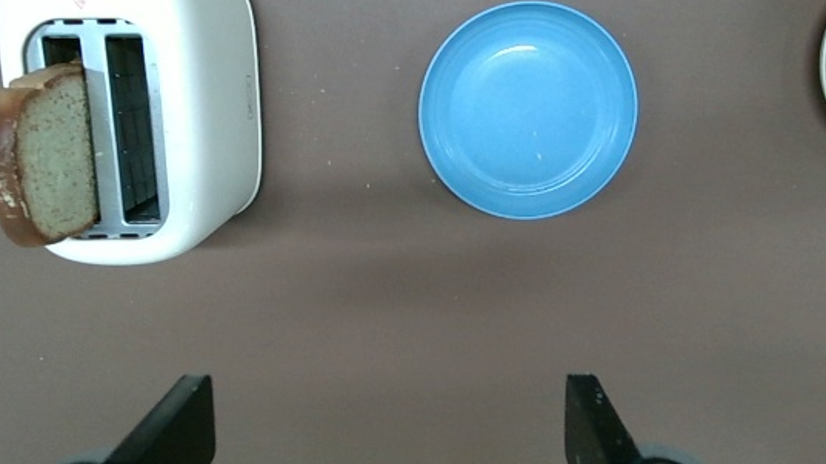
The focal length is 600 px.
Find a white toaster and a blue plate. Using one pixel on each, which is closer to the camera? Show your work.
White toaster: at (156, 20), depth ≈ 38.5 cm
Blue plate: at (528, 89), depth ≈ 54.9 cm
Depths: 38.5 < 54.9
Closer to the camera: white toaster
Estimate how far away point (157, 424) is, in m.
0.12
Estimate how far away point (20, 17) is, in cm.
37.9
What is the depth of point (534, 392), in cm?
61.2
